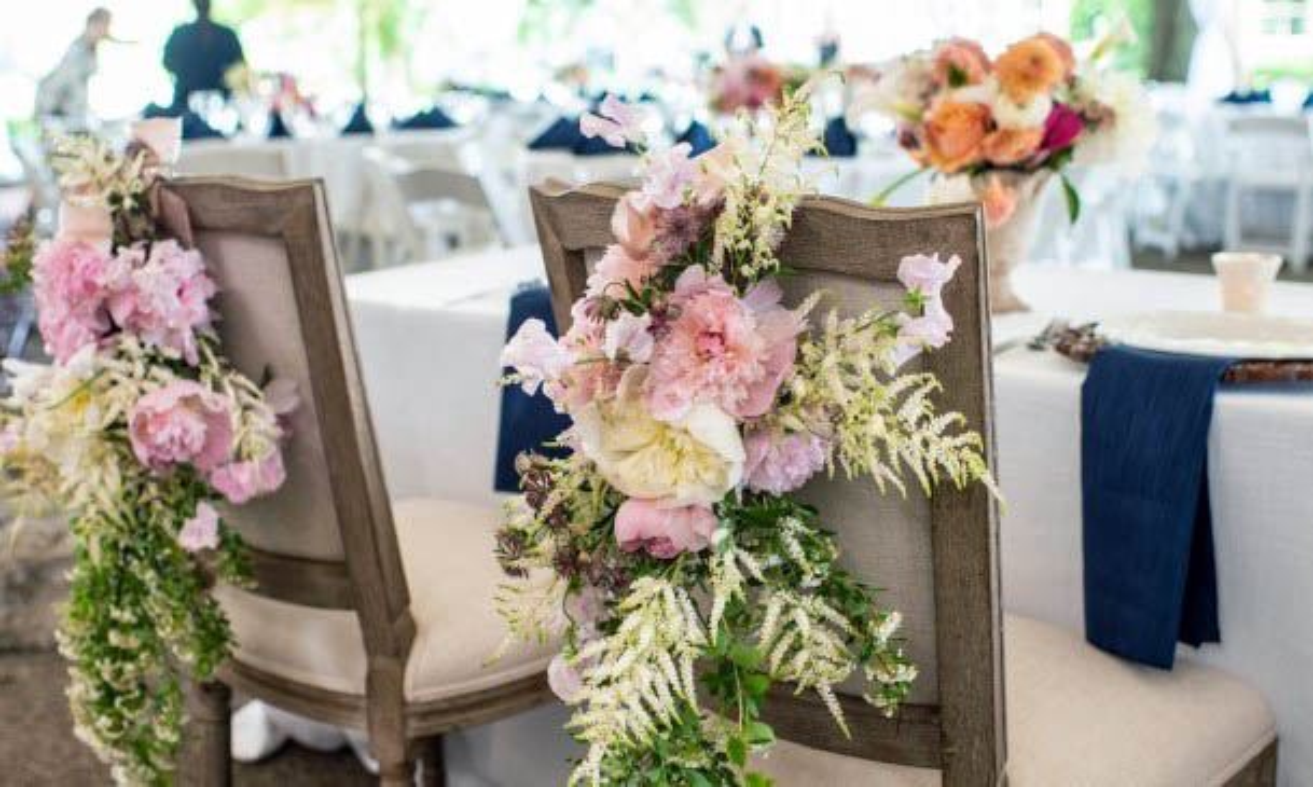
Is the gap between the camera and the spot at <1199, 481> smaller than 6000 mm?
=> yes
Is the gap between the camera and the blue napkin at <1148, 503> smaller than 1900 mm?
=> no
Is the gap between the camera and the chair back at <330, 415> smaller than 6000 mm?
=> yes
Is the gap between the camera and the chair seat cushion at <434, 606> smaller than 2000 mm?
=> no
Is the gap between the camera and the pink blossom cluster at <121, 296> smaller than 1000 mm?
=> no
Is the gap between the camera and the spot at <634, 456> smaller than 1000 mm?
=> no
